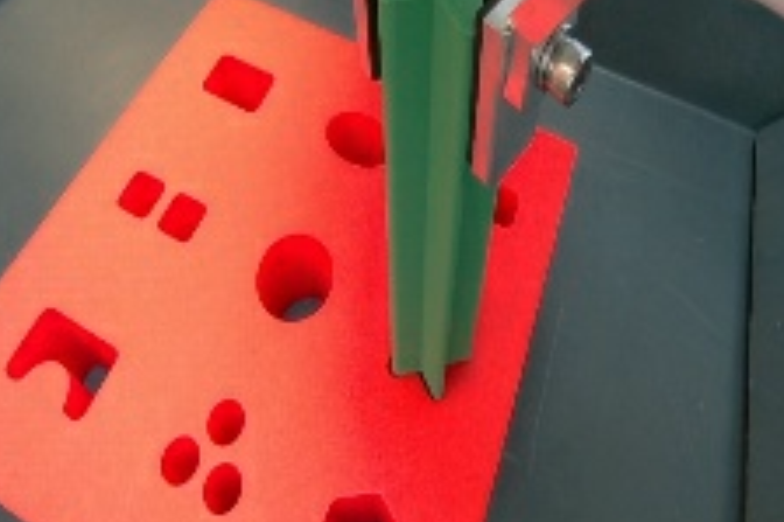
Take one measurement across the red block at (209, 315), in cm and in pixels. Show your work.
Physical size: about 22.8 cm
Edges: (37, 236), (498, 450)
Size in pixels = sqrt((498 - 37)^2 + (450 - 236)^2) = 508 px
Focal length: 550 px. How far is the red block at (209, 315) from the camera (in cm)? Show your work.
Distance from the camera = focal length * physical size / size in pixels = 550 * 22.8 / 508 = 24.7 cm
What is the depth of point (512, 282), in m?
0.267
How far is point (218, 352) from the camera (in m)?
0.241
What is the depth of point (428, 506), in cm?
22.1
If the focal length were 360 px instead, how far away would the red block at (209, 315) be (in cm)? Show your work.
Distance from the camera = focal length * physical size / size in pixels = 360 * 22.8 / 508 = 16.2 cm
